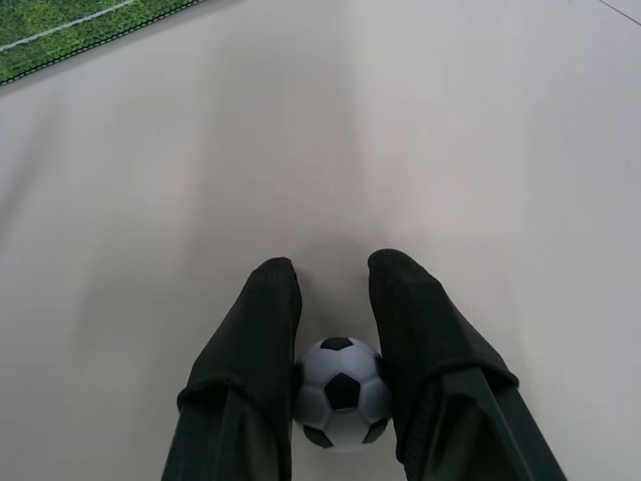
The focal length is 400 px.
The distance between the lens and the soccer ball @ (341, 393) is 7 cm.
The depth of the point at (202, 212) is 11 cm.
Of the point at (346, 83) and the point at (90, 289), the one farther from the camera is the point at (346, 83).
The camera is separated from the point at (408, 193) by 12 cm.
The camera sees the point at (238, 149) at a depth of 12 cm.
